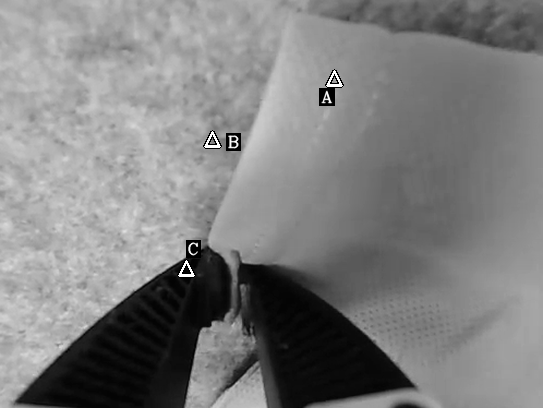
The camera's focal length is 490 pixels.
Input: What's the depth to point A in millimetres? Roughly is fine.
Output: About 97mm
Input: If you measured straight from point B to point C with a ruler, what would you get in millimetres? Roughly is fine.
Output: About 34mm
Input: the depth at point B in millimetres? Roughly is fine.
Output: About 105mm
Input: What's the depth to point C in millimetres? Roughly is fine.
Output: About 120mm
